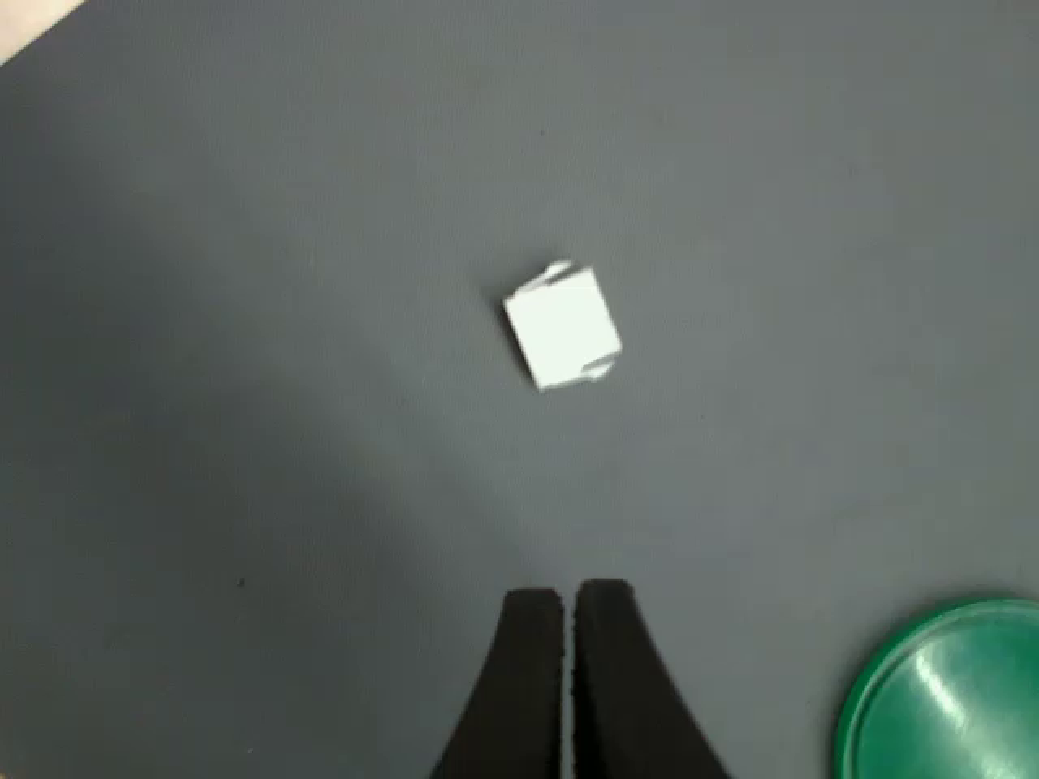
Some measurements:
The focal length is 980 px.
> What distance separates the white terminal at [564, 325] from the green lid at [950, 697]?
about 15.2 cm
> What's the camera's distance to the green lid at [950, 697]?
about 27.7 cm
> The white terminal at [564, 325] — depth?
about 24.7 cm
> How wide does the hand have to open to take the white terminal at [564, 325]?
about 2.6 cm
